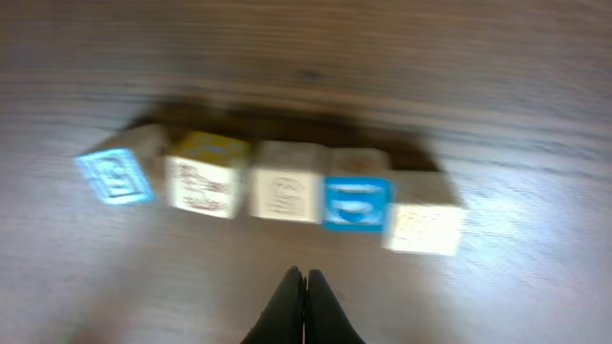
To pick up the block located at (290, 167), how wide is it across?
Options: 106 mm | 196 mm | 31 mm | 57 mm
31 mm
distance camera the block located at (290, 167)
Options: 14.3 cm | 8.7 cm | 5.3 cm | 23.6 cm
14.3 cm
